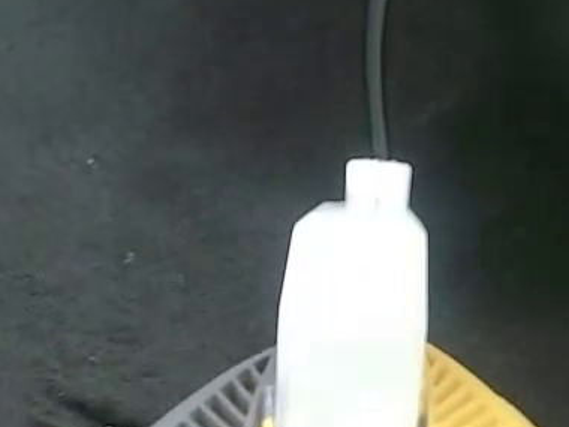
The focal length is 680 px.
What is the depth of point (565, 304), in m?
0.15
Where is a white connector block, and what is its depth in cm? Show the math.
Pixel: (352, 310)
Edges: (278, 349), (424, 356)
Span in the image = sqrt((424 - 278)**2 + (356 - 349)**2) = 146 px
True span ~ 2.1 cm
Distance from the camera = focal length * true span / span in the image = 680 * 2.1 / 146 = 9.8 cm
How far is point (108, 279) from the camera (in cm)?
15.6
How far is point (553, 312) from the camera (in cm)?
15.6
